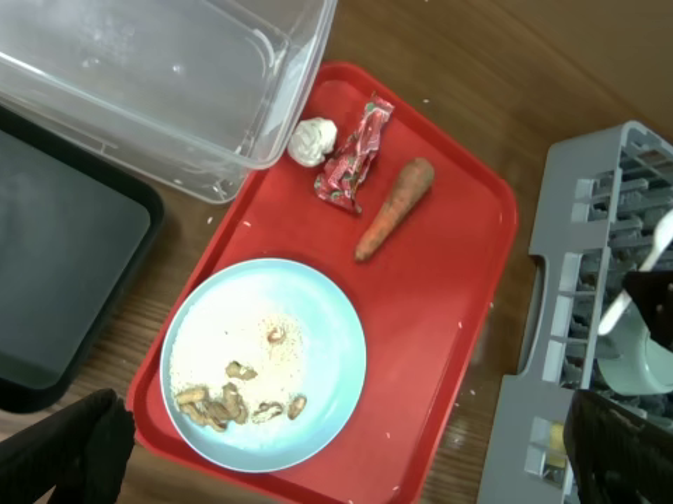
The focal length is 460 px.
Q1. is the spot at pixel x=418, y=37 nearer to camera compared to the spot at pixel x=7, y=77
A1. Nope.

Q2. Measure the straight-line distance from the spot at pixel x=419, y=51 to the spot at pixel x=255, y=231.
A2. Around 29.4 centimeters.

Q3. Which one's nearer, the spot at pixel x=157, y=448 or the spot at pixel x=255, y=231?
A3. The spot at pixel x=157, y=448.

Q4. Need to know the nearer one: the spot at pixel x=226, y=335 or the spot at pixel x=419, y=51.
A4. The spot at pixel x=226, y=335.

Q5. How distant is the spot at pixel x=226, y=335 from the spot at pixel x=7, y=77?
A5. Around 24.5 centimeters.

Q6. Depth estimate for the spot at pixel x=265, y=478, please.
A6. Around 40.6 centimeters.

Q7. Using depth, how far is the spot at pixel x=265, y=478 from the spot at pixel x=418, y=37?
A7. Around 49.6 centimeters.

